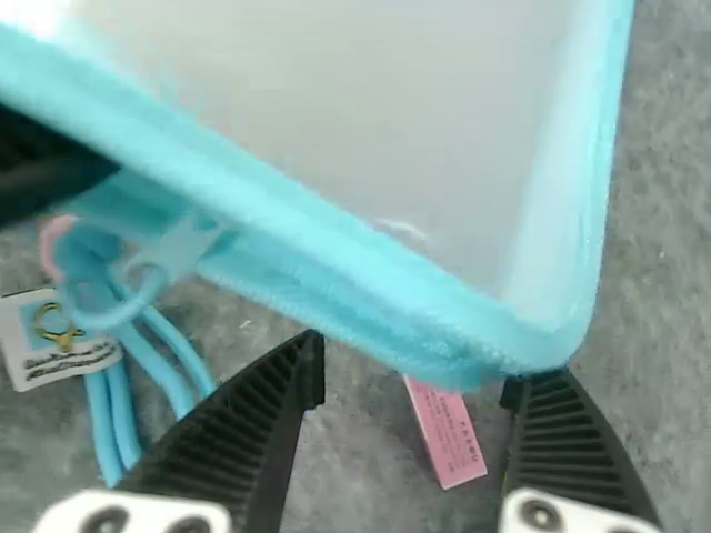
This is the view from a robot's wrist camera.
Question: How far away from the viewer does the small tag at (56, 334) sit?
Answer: 15.8 cm.

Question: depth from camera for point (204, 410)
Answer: Maybe 9.7 cm.

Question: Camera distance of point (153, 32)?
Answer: It's roughly 17.0 cm from the lens.

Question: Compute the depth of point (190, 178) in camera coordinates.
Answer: 8.1 cm.

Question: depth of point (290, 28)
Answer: Depth: 17.8 cm.

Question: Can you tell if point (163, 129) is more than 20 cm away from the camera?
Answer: No.

